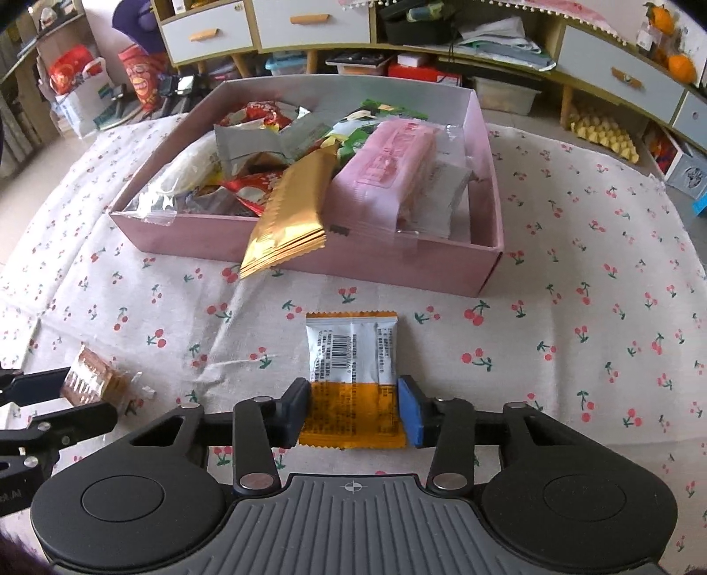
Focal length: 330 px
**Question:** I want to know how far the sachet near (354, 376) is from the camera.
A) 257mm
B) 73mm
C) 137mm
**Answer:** C)

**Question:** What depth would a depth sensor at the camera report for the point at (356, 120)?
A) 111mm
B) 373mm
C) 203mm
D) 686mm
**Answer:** C)

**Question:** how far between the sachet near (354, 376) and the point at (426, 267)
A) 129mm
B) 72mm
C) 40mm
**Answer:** B)

